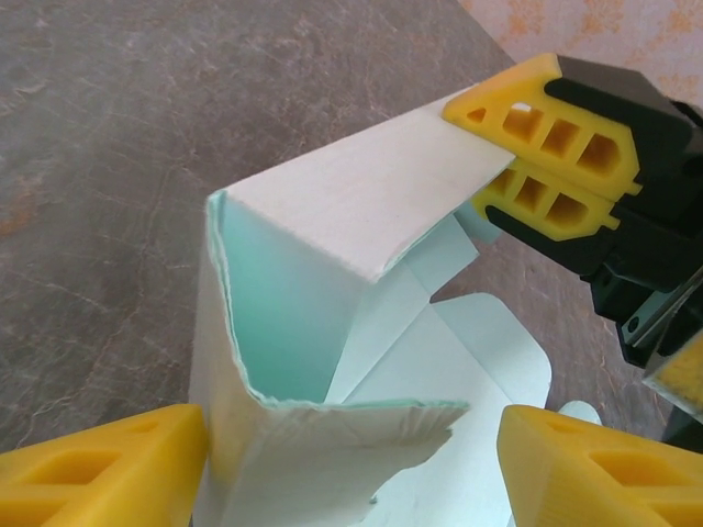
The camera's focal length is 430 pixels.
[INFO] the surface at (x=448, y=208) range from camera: 0.102 m.
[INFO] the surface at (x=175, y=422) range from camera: 0.081 m.
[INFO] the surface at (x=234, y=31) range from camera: 0.282 m.
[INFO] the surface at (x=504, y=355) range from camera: 0.269 m.
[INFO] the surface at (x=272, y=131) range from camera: 0.255 m.
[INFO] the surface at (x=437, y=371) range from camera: 0.233 m.
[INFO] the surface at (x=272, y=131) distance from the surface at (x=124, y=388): 0.164 m.
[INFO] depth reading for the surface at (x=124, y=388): 0.151 m.
